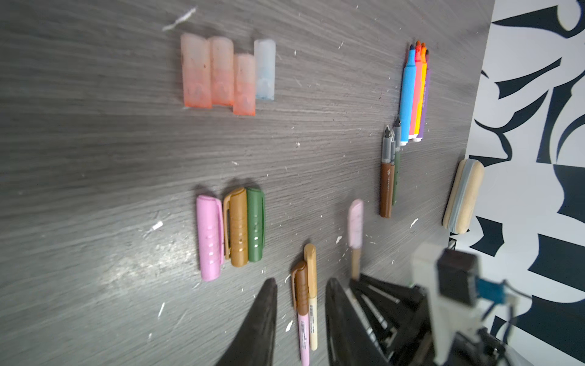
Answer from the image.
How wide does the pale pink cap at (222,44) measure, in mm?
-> 13 millimeters
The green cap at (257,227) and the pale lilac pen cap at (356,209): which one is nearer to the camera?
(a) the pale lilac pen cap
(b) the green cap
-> (b)
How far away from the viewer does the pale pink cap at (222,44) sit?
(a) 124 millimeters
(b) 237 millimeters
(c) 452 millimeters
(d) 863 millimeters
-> (a)
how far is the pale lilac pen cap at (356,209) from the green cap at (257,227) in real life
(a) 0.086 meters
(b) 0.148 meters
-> (b)
